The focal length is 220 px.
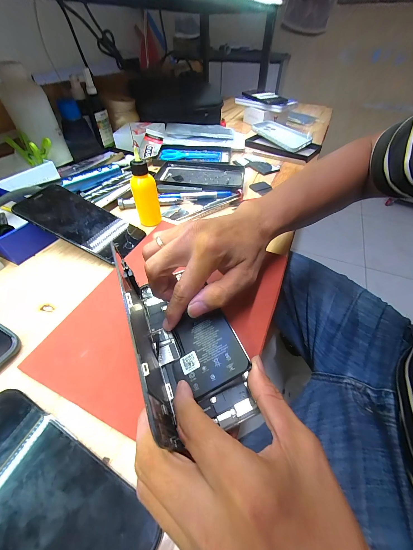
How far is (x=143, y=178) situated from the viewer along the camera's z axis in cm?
30.3

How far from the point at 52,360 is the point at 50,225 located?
0.563 ft

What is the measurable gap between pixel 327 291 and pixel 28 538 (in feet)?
1.664

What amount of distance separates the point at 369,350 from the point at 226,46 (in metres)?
1.584

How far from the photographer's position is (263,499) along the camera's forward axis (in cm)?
9.5

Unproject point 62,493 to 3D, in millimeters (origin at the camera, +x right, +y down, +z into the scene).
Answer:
(-91, 139, 141)

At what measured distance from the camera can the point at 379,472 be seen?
11.22 inches

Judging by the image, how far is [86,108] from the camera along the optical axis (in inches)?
18.95

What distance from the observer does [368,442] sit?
310 millimetres

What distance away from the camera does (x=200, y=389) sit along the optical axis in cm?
17.6

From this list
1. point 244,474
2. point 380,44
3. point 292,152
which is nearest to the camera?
point 244,474

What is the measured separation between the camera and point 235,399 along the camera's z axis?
0.584ft

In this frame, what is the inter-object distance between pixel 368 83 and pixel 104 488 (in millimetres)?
1786

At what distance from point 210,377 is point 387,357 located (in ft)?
1.134

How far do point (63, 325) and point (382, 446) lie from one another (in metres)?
0.427

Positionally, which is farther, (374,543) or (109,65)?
(109,65)

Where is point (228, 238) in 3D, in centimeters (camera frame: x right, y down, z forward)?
(1.9, -3.2, 19.4)

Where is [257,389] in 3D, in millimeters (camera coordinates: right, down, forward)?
(37, 82, 161)

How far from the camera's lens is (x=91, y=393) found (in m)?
0.186

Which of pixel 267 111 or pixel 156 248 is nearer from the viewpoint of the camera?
pixel 156 248

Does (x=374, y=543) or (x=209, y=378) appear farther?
(x=374, y=543)

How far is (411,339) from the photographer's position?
14.64 inches

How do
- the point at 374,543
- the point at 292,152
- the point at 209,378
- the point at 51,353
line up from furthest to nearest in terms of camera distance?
the point at 292,152 → the point at 374,543 → the point at 51,353 → the point at 209,378
